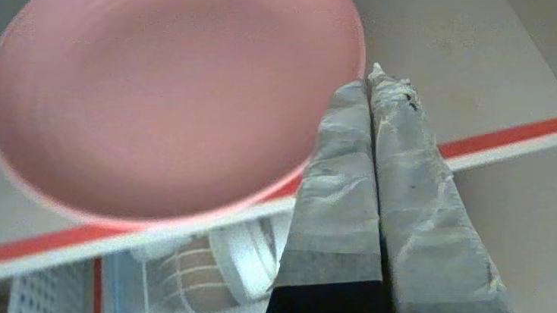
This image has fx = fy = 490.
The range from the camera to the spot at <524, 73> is 265 mm.
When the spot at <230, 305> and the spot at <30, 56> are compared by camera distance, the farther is the spot at <230, 305>.
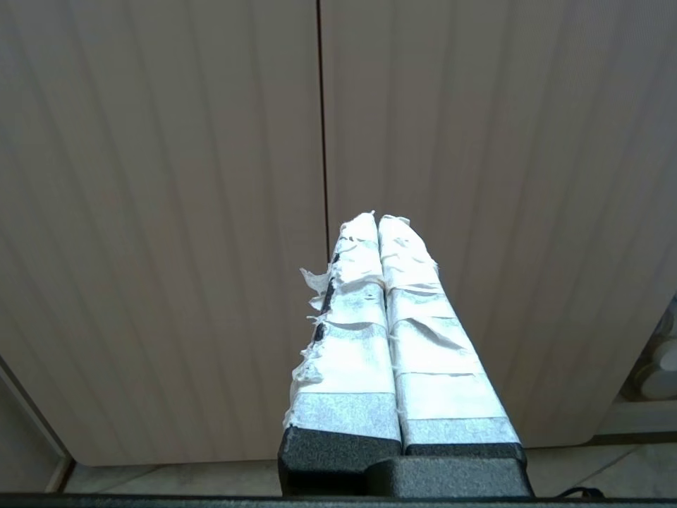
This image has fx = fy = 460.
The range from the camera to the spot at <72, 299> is 521 mm.
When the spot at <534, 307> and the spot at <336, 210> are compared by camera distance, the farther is the spot at <534, 307>.
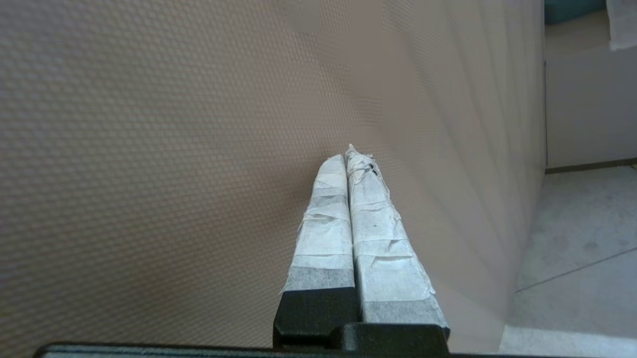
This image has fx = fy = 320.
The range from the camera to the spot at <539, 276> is 703 mm.
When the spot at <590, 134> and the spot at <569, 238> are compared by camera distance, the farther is the spot at <569, 238>.
